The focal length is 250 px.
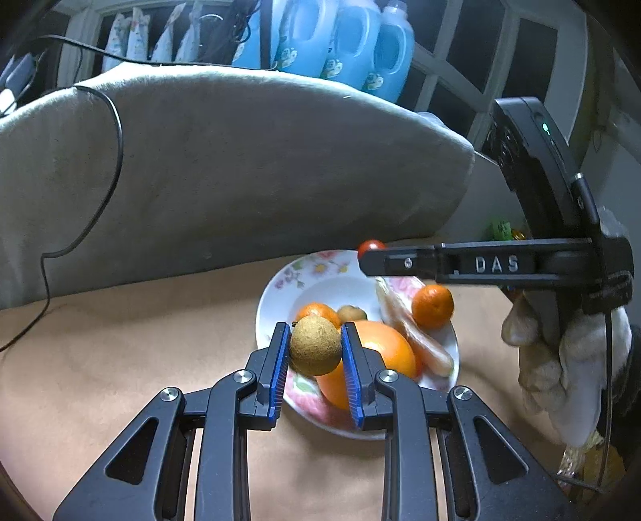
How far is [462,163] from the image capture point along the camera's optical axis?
292 millimetres

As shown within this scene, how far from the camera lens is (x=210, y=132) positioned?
0.482 ft

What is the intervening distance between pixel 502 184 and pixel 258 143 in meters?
0.556

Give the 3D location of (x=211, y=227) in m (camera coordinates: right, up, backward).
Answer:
(-0.093, 0.035, -0.203)

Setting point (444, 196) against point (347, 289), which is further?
point (444, 196)

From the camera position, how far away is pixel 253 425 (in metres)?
0.065

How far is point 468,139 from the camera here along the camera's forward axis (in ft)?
4.612

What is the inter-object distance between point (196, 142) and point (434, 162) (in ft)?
0.893

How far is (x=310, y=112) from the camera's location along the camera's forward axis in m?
0.171

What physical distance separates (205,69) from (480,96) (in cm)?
186.0

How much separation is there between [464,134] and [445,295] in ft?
5.896

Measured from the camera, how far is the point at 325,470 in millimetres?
125

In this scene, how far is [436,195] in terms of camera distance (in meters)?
0.314

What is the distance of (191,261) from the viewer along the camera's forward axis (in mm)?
217

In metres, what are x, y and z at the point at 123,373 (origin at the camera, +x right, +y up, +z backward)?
(-0.147, -0.082, -0.132)

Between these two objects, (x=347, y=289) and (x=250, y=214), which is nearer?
(x=250, y=214)
